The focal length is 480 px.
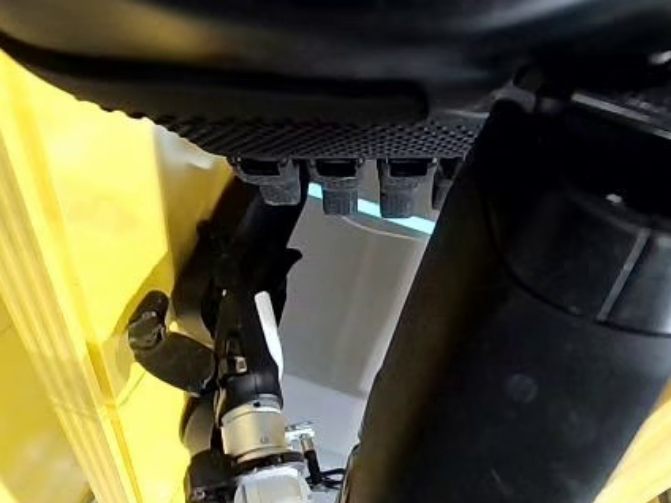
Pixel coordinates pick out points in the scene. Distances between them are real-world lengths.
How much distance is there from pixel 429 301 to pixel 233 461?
0.32 m

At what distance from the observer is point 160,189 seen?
368 mm

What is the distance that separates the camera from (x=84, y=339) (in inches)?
14.51

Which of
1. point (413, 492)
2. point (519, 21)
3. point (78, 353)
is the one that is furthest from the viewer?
point (78, 353)

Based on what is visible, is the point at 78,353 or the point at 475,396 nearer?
the point at 475,396

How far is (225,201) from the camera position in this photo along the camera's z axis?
450mm

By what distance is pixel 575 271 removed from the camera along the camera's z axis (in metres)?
0.05

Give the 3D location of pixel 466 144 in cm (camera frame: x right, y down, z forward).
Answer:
(2.5, -2.0, 8.8)

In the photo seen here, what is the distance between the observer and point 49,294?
1.081ft

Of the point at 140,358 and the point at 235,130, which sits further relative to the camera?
the point at 140,358

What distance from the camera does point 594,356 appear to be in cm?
5.3

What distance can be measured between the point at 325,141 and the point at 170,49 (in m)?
0.03

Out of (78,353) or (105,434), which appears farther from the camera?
(105,434)

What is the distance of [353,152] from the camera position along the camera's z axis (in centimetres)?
9.1

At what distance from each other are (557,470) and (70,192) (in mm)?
303

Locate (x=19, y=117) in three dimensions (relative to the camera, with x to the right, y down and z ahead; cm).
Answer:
(-15.2, -6.5, 24.9)

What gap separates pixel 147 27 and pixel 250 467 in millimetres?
323

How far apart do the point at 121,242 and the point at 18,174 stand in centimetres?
9.7

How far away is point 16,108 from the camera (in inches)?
9.65

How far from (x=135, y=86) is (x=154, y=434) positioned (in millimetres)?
518

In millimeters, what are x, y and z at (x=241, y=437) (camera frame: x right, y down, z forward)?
(-64, 128, 341)

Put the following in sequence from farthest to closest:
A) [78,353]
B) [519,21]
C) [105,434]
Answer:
[105,434] → [78,353] → [519,21]

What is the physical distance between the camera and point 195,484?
0.34m
